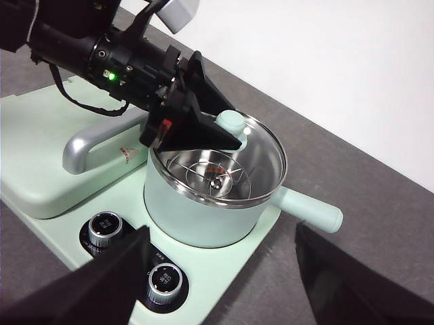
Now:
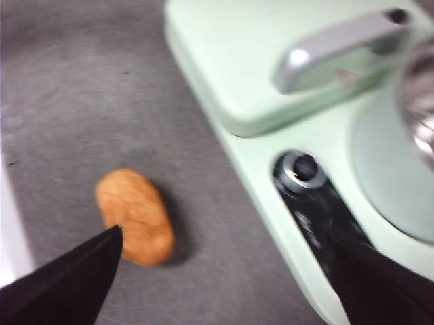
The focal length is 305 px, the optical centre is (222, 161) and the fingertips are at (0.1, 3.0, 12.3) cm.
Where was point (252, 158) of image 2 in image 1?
[60, 232]
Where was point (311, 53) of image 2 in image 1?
[85, 138]
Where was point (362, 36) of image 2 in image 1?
[124, 122]
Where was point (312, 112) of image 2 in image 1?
[111, 182]
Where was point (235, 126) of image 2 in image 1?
[38, 210]
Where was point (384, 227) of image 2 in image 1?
[179, 246]
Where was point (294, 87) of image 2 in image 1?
[83, 166]
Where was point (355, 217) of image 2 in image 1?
[158, 247]
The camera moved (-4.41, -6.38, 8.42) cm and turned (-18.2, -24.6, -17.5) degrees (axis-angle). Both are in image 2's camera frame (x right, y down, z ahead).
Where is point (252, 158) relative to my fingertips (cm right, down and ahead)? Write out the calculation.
Same point in image 1: (60, 232)
Lens distortion: small
Corrected for the turn = (60, 232) rotated by (18.2, 24.6, 17.5) degrees = (206, 104)
Shift in y = 104 − 158 = -54 px
Pixels from centre = 104 − 161 = -57 px
Depth = (focal length × move down − pixels from centre × move ahead) ÷ shift = (305 × (-6.38) − (-57) × 8.42) ÷ (-54) = (-1945.9 − (-479.94)) ÷ (-54) = -1465.96 ÷ (-54) = 27.1 cm
Right of the camera = (x − centre x) × depth ÷ focal length = (252 − 222) × 27.1 ÷ 305 = 2.7 cm
Down from the camera = (y − centre y) × depth ÷ focal length = (158 − 161) × 27.1 ÷ 305 = -0.3 cm
Offset = (right, down, depth) − fingertips = (2.7, -0.3, 27.1) − (0.1, 3.0, 12.3) = (2.6, -3.3, 14.8) cm
Between the fingers? no
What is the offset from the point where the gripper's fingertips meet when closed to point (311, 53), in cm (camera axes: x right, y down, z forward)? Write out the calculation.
Same point in image 1: (85, 138)
Lens distortion: small
Corrected for the turn = (85, 138) rotated by (18.2, 24.6, 17.5) degrees = (246, 20)
Shift in x = 246 − 311 = -65 px
Pixels from centre = 246 − 222 = 24 px
Depth = (focal length × move right − pixels from centre × move ahead) ÷ shift = (305 × (-4.41) − 24 × 8.42) ÷ (-65) = (-1345.05 − 202.08) ÷ (-65) = -1547.13 ÷ (-65) = 23.8 cm
Right of the camera = (x − centre x) × depth ÷ focal length = (311 − 222) × 23.8 ÷ 305 = 6.9 cm
Down from the camera = (y − centre y) × depth ÷ focal length = (53 − 161) × 23.8 ÷ 305 = -8.4 cm
Offset = (right, down, depth) − fingertips = (6.9, -8.4, 23.8) − (0.1, 3.0, 12.3) = (6.8, -11.4, 11.5) cm
Between the fingers? no
